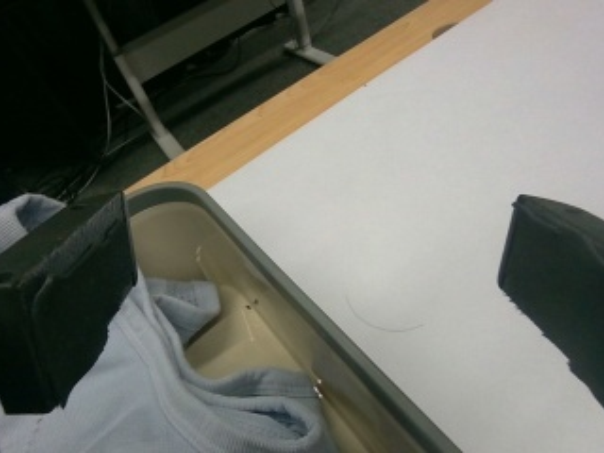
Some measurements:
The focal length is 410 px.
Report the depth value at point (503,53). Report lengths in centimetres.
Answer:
around 38.4 cm
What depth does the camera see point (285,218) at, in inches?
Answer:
around 12.1 in
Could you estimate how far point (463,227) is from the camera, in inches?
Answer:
around 10.5 in
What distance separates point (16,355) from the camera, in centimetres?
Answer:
around 5.9 cm
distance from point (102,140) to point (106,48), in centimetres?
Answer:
around 36.9 cm
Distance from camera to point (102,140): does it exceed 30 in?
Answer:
yes
